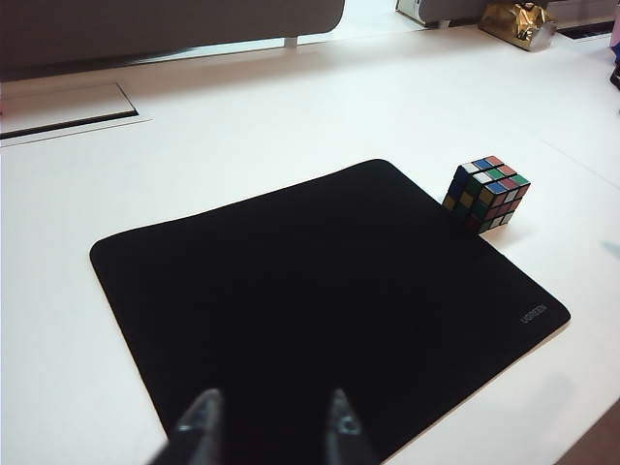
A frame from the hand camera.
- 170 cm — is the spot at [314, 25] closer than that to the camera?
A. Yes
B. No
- A
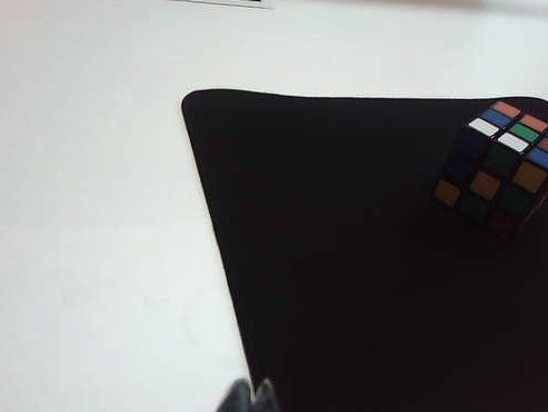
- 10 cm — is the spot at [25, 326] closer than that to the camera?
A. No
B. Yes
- A
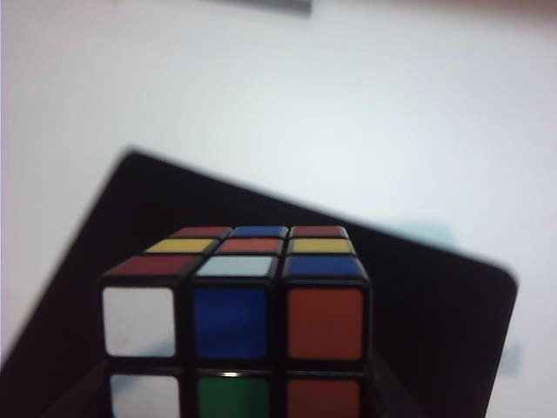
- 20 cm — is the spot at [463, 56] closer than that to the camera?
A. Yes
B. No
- B
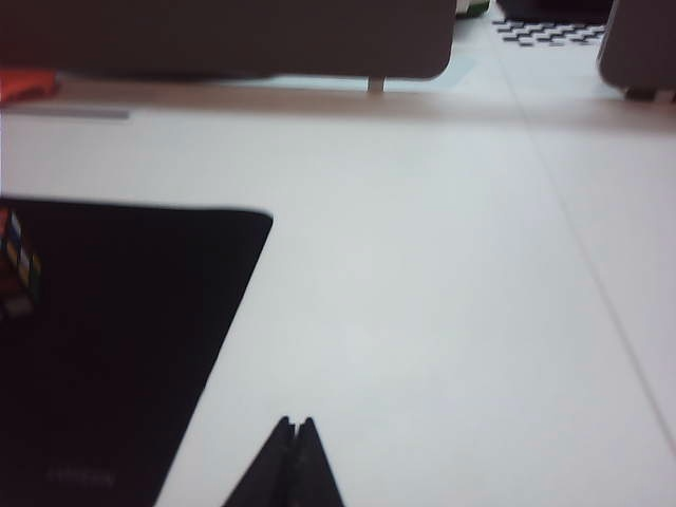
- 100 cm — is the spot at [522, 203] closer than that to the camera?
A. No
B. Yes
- B
